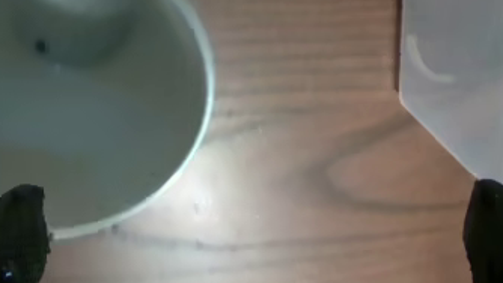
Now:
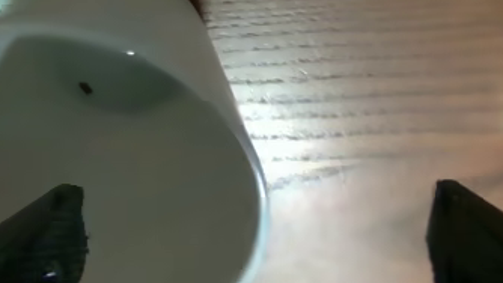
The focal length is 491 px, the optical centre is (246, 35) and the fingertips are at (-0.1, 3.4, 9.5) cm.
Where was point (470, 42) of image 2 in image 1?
[358, 14]
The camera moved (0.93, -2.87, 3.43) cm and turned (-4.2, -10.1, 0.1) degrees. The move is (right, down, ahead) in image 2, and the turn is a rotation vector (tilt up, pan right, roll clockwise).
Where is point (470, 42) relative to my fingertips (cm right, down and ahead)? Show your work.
In image 1: (358, 14)
Lens distortion: small
Corrected for the turn = (358, 14) rotated by (4.2, 10.1, -0.1) degrees = (455, -25)
Disparity in y = -25 - 42 = -67 px
Pixels from centre = -25 - 35 = -60 px
Depth = (focal length * move down - pixels from centre * move ahead) / disparity = (491 * (-2.87) - (-60) * 3.43) / (-67) = (-1409.17 - (-205.8)) / (-67) = -1203.37 / (-67) = 18.0 cm
Right of the camera = (x - centre x) * depth / focal length = (470 - 246) * 18.0 / 491 = 8.2 cm
Down from the camera = (y - centre y) * depth / focal length = (42 - 35) * 18.0 / 491 = 0.3 cm
From the fingertips = (right, down, depth) - fingertips = (8.2, 0.3, 18.0) - (-0.1, 3.4, 9.5) = (8.3, -3.1, 8.5) cm
Between the fingers? no
